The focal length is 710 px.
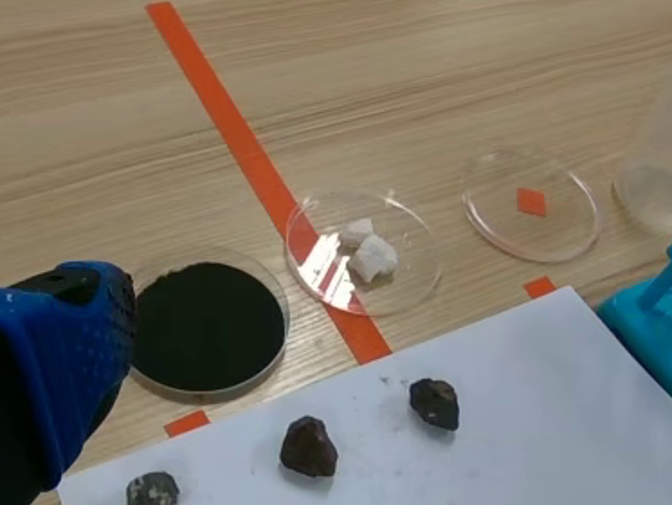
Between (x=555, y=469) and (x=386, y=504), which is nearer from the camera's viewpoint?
(x=386, y=504)

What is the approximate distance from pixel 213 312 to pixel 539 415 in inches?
6.96

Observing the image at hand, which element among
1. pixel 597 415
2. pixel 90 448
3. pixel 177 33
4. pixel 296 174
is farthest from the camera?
pixel 177 33

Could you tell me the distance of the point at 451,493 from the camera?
1.071 ft

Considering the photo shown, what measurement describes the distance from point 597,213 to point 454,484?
0.22m

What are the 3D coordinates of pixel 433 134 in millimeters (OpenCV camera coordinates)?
(67, -80, 490)

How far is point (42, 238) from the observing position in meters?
0.39

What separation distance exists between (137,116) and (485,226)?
0.753 ft

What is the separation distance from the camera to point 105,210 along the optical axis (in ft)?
1.33

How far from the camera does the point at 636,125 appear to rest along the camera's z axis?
0.53 m

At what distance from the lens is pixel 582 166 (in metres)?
0.49

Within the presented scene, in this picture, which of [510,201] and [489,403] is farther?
[510,201]

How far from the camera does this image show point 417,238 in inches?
16.79

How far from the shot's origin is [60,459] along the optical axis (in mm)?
96

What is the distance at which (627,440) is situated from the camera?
0.36 metres

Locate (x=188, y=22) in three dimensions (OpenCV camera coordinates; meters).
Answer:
(-0.107, -0.166, 0.527)

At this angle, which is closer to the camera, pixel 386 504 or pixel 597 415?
pixel 386 504

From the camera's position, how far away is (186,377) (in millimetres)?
342

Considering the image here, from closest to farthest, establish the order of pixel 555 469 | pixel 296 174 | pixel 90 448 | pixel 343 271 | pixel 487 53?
pixel 90 448, pixel 555 469, pixel 343 271, pixel 296 174, pixel 487 53

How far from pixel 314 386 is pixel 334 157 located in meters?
0.17

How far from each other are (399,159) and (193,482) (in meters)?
0.25

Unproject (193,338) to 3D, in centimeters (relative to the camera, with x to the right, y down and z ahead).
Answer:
(-7.2, 4.3, 35.7)

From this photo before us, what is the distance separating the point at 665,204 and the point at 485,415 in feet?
0.67
